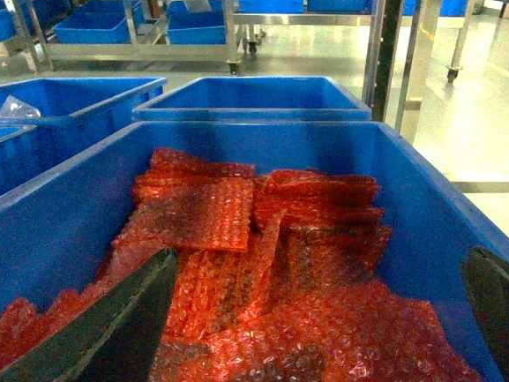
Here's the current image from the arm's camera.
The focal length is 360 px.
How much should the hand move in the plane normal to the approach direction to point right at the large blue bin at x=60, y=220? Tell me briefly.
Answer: It's 21 centimetres left and 12 centimetres down.
